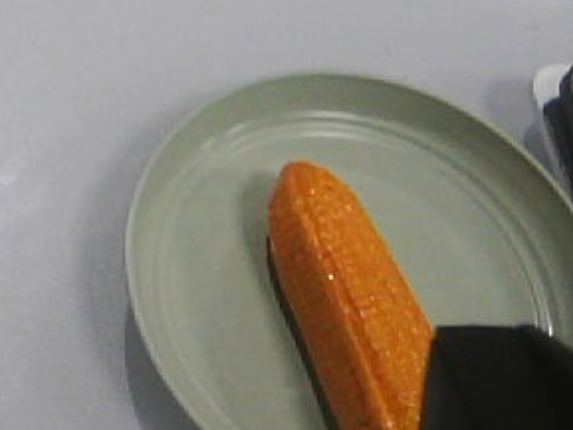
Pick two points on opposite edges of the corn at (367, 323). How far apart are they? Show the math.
Actual size ≈ 4.4 cm
Edge pixels: (306, 347), (419, 303)
Size in pixels = √((419 - 306)² + (347 - 303)²) = 121 px
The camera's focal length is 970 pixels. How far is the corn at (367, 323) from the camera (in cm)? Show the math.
Depth = focal length × actual size / size in pixels = 970 × 4.4 / 121 = 35.3 cm
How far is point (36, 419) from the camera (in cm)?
35.0
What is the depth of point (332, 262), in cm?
36.0
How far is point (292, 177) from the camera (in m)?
0.387
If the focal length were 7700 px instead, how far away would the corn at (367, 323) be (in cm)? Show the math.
Depth = focal length × actual size / size in pixels = 7700 × 4.4 / 121 = 280.0 cm
